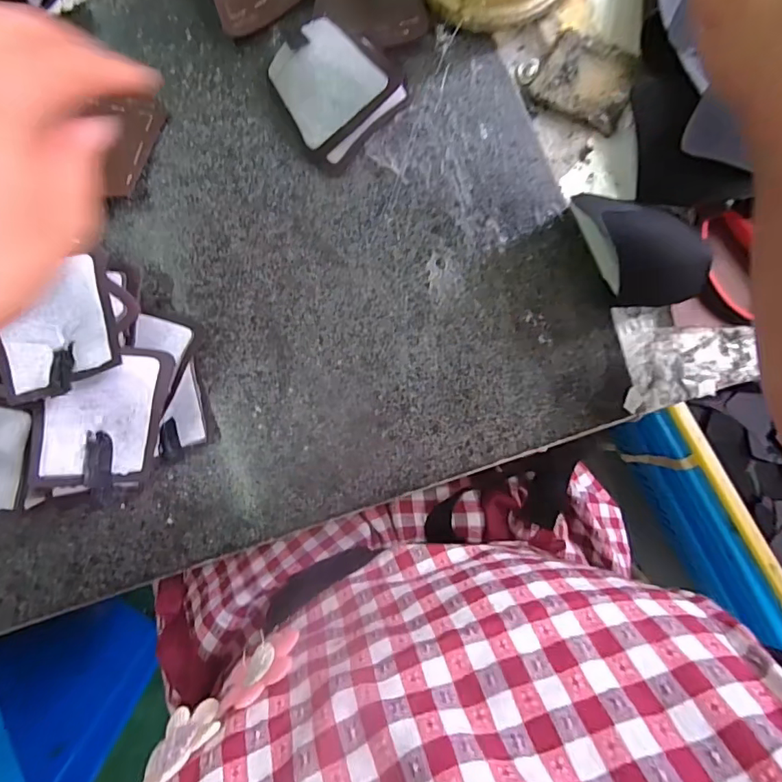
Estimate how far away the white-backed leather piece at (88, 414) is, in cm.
28.4
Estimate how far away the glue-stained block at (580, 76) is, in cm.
32.9
